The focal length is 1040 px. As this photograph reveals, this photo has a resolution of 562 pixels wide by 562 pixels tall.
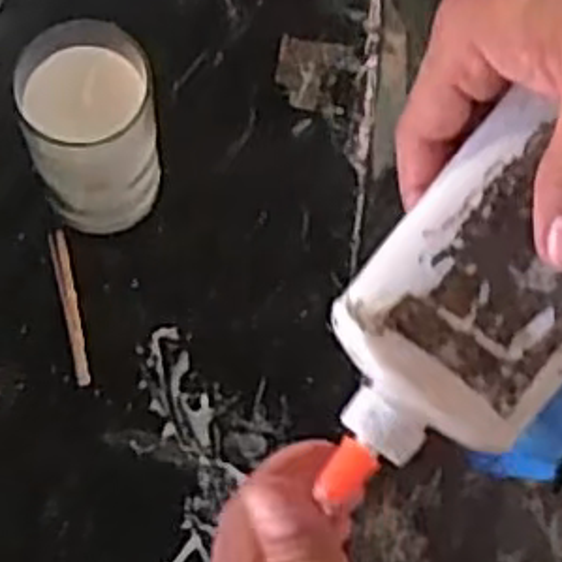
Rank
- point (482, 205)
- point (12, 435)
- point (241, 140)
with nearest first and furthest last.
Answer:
point (482, 205) → point (12, 435) → point (241, 140)

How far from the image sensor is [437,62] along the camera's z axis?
14.57 inches

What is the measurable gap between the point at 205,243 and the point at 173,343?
0.202 feet

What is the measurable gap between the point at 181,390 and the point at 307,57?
22.0cm

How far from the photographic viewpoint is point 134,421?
572 millimetres

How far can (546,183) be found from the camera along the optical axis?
1.149 feet

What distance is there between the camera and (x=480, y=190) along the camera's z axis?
0.363m

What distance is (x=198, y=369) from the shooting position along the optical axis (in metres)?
0.585

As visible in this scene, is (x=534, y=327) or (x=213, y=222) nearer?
(x=534, y=327)

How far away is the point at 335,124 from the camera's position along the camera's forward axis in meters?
0.629

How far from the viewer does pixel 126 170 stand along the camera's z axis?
51.9 centimetres

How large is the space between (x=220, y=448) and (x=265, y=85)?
0.221 meters

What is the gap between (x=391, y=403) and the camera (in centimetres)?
36.0

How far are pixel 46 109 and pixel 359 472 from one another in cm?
24.3

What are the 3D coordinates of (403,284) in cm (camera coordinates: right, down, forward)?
(4.1, 0.1, 36.2)

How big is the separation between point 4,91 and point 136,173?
0.145 metres

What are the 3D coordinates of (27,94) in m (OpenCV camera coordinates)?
(-0.123, -0.091, 0.496)

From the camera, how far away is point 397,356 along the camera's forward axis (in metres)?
0.359

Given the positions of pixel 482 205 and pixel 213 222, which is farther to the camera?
pixel 213 222

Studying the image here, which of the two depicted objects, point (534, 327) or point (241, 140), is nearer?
point (534, 327)

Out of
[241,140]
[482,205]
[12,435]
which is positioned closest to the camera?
[482,205]

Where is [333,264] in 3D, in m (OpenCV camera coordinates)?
(0.030, -0.010, 0.606)

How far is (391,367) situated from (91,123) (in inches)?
8.53
